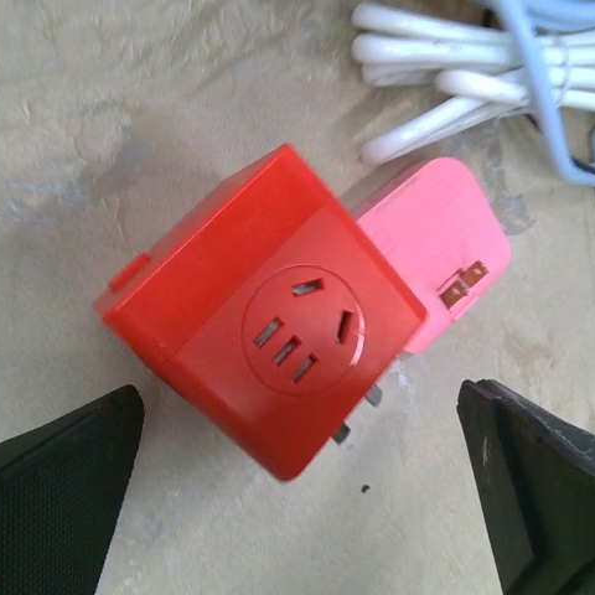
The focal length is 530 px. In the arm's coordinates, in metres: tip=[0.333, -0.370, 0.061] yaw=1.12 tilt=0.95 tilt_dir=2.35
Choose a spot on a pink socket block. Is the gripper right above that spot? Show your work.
Pink socket block: at (430, 228)
Going straight down, the gripper lands at: (310, 389)
Gap right in the picture ≈ 0.056 m
Gap up in the picture ≈ 0.053 m
Picture right, in the arm's axes = (cos(yaw), sin(yaw)) = (cos(1.12), sin(1.12)) = (0.436, 0.900)
Picture up, in the arm's axes = (-sin(yaw), cos(yaw)) = (-0.900, 0.436)
Move = gap right * picture right + gap up * picture up = 0.056 * (0.436, 0.900) + 0.053 * (-0.900, 0.436) = (-0.023, 0.074) m
Goal = tip + move = (0.333, -0.370) + (-0.023, 0.074) = (0.310, -0.296) m
Distance to move = sqrt((-0.023)^2 + 0.074^2) = 0.077 m
Lined up (within 0.02 m)? 0.077 >= 0.02, so no
